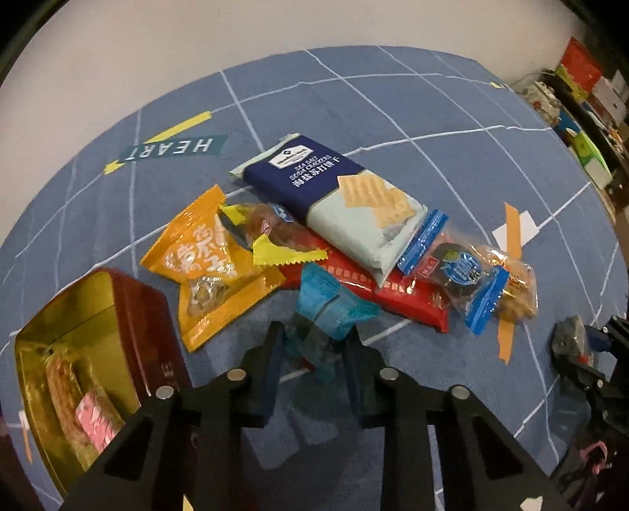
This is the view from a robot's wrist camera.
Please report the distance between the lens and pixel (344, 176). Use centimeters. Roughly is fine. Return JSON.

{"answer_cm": 14}

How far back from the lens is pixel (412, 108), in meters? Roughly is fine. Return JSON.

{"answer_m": 0.20}

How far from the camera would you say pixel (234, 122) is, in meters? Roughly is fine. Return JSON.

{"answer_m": 0.19}

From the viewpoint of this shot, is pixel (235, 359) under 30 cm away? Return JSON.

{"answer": true}

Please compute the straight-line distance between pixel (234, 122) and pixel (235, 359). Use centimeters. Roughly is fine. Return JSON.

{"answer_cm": 20}

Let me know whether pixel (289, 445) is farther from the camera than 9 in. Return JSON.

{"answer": false}

